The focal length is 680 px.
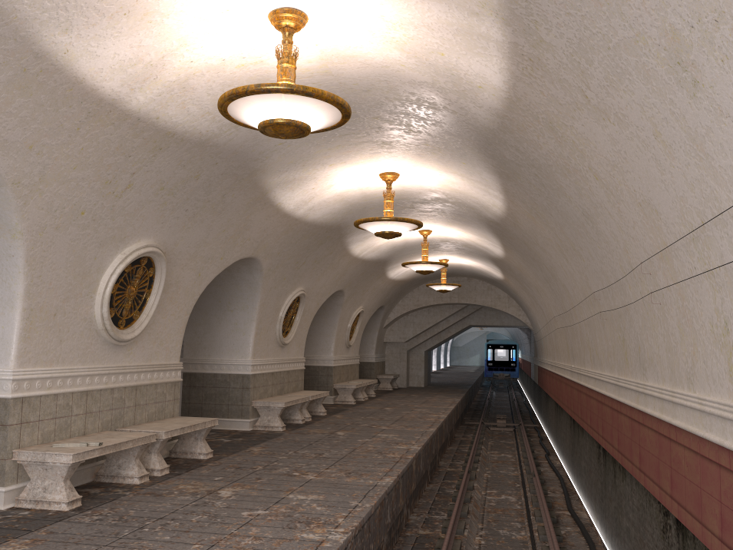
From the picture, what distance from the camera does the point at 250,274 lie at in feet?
37.5

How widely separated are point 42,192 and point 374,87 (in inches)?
124

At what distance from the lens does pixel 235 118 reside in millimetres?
5285

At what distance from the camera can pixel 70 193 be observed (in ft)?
20.2

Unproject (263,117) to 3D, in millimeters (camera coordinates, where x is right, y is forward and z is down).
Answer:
(-753, 4994, -1150)

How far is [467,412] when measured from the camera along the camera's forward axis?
26911 mm

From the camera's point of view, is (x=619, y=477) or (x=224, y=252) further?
(x=224, y=252)

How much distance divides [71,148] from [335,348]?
1274 centimetres

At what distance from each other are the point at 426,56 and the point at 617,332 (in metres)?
3.60

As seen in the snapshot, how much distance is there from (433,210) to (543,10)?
8677 mm

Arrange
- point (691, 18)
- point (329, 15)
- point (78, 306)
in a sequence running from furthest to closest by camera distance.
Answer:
1. point (78, 306)
2. point (329, 15)
3. point (691, 18)

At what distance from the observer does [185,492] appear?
270 inches

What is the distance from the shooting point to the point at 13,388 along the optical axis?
241 inches

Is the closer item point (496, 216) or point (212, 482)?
point (212, 482)

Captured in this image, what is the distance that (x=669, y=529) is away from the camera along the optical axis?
5588mm

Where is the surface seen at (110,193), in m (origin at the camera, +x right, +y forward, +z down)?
(-2.49, 6.64, -0.80)

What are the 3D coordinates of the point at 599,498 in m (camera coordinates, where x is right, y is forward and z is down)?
(3.28, 9.56, 3.15)

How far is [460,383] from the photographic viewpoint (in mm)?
29262

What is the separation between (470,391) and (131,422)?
19611mm

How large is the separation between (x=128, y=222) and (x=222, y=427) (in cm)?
575

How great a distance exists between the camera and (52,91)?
16.9 feet

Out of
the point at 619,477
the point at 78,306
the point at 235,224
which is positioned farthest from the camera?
the point at 235,224

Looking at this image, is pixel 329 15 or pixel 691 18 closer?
pixel 691 18
